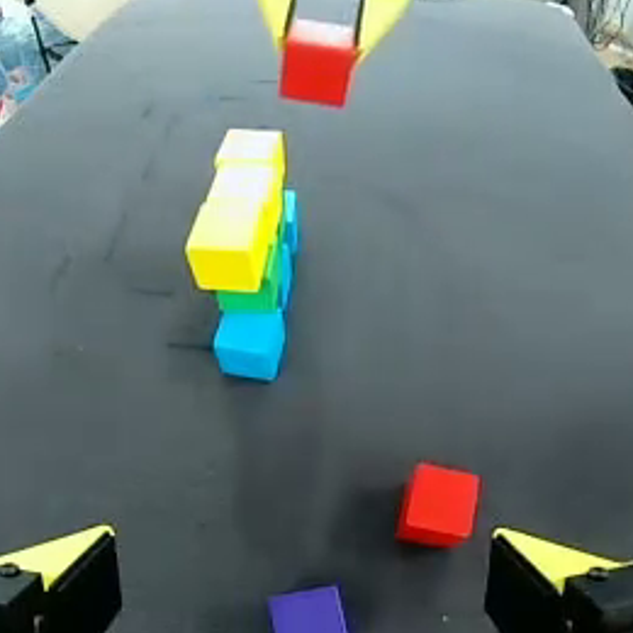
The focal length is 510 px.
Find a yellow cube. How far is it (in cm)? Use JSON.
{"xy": [225, 247], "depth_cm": 21.9}
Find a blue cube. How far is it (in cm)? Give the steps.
Pixel: (247, 344)
Opposite edges: (215, 346), (283, 346)
Apparent size = 283 − 215 = 68 px
True size ≈ 3.6 cm
Depth = focal length × true size ÷ apparent size = 510 × 3.6 ÷ 68 = 27.0 cm
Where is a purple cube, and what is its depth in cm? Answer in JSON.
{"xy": [307, 617], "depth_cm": 19.3}
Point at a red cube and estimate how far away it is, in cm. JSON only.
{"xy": [441, 495], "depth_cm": 21.8}
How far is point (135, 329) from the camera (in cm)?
30.7
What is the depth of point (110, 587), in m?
0.097
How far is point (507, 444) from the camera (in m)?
0.260
